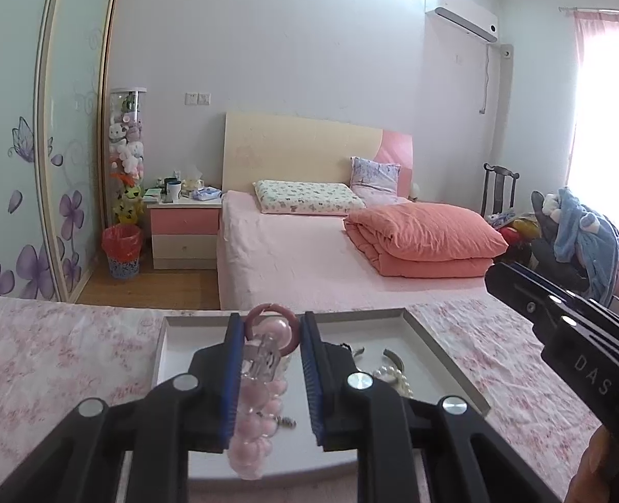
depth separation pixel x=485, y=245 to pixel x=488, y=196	3.7 feet
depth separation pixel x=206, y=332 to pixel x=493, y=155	7.9 feet
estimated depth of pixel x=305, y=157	7.1 feet
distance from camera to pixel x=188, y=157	6.6 feet
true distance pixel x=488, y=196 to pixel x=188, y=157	8.1 feet
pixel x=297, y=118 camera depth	6.8 feet
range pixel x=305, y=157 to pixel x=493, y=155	6.8 feet
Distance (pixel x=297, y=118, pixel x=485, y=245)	4.9 feet
